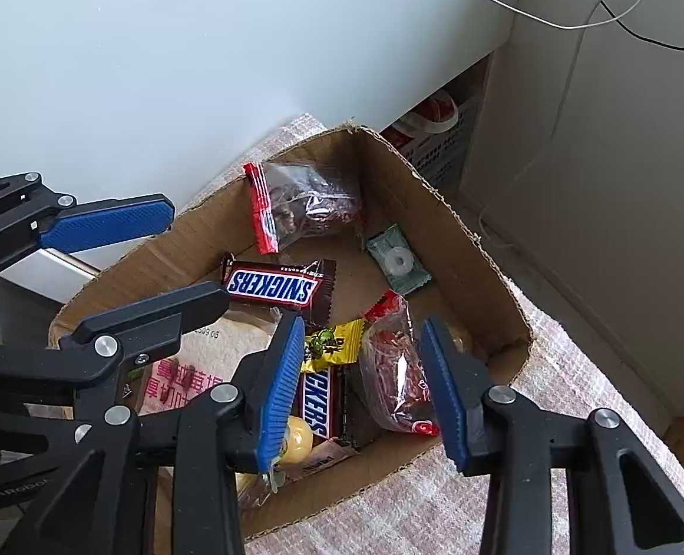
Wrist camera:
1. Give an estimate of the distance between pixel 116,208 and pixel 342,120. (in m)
0.286
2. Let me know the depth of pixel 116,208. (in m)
0.120
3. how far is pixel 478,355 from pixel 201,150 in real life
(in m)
0.250
